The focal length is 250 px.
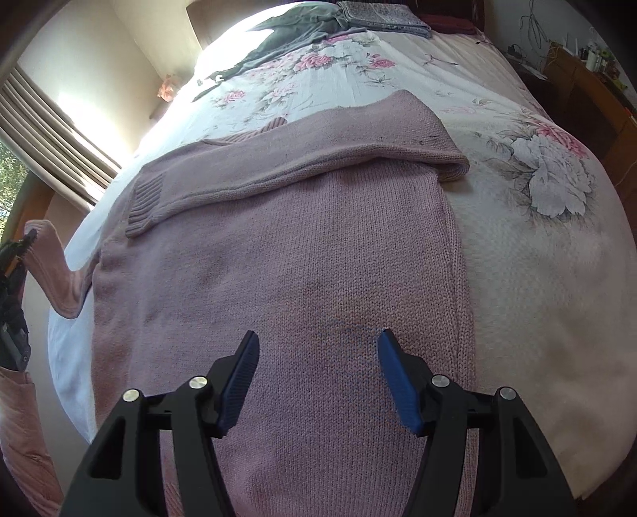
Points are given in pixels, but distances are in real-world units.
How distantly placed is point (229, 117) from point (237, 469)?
31.80 inches

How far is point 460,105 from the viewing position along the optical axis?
0.335m

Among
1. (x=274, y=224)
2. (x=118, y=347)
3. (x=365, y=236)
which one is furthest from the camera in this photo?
(x=118, y=347)

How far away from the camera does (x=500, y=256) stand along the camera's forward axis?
138 millimetres

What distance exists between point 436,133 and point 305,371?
0.760 ft

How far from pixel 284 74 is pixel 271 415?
0.944m

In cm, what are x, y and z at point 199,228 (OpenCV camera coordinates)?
(-11.5, -4.0, 21.5)

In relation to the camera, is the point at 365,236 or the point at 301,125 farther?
the point at 301,125

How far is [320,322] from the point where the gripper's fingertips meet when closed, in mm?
14

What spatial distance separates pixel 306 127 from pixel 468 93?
452 mm

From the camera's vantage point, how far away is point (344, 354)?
130mm

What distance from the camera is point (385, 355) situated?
102 millimetres

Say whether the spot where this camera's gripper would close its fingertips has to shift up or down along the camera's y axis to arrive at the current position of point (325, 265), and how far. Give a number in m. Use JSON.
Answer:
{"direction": "up", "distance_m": 0.039}

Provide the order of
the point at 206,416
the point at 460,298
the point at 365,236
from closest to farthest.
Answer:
the point at 206,416, the point at 460,298, the point at 365,236

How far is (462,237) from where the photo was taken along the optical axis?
146mm

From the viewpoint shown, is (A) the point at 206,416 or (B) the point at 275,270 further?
(B) the point at 275,270

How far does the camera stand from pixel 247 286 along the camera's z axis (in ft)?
0.575

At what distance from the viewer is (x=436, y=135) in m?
0.186

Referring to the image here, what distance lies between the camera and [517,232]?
15.1cm

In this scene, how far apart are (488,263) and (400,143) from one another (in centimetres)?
13.0

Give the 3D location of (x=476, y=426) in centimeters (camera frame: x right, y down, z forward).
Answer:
(5.5, 5.4, 5.8)

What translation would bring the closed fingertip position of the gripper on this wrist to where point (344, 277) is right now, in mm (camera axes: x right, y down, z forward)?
(15, -32, 18)

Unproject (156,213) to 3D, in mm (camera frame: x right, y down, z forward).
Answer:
(-200, -71, 248)

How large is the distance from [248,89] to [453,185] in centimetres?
85.4

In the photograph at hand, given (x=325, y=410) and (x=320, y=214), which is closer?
(x=325, y=410)

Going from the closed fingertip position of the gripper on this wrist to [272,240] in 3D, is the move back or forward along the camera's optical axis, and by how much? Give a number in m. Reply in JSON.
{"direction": "forward", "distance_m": 0.052}

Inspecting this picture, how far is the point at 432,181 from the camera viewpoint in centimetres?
16.4
